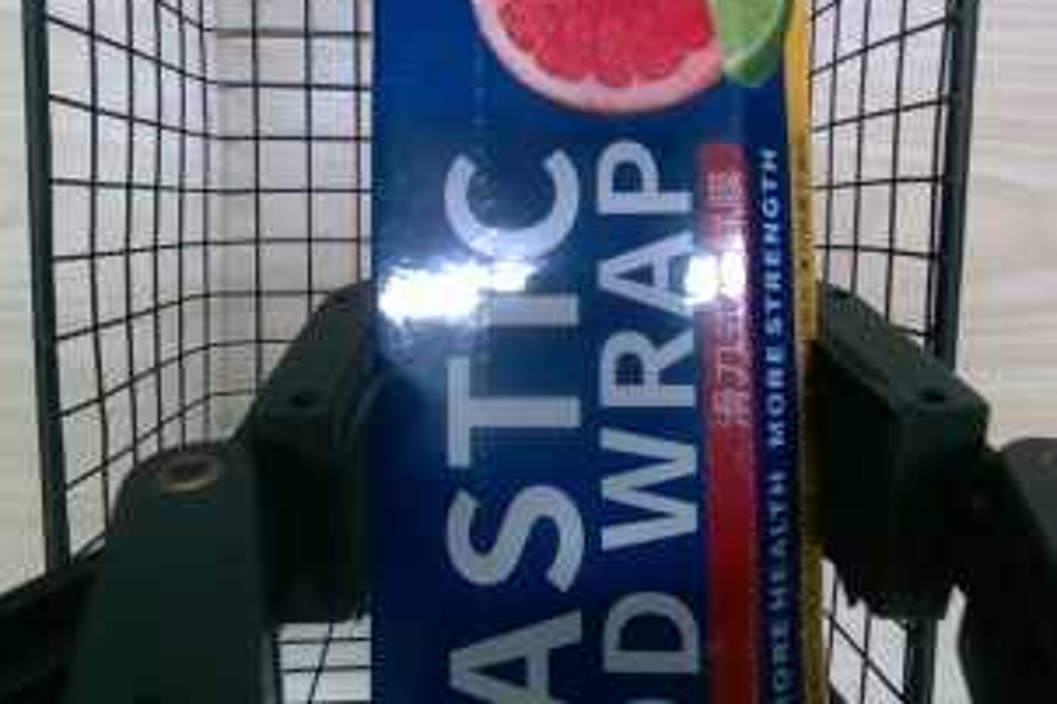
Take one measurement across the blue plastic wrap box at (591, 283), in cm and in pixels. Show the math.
Physical span ≈ 4.6 cm
Opposite edges: (372, 283), (813, 283)
Span in the image = 813 − 372 = 441 px
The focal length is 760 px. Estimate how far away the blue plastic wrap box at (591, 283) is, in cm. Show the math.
Depth = focal length × physical span ÷ span in the image = 760 × 4.6 ÷ 441 = 7.9 cm
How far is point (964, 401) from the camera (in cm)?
7.0
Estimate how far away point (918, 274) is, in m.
0.21
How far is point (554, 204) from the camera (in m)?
0.08
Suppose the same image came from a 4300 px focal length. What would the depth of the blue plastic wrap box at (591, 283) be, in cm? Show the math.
Depth = focal length × physical span ÷ span in the image = 4300 × 4.6 ÷ 441 = 44.9 cm
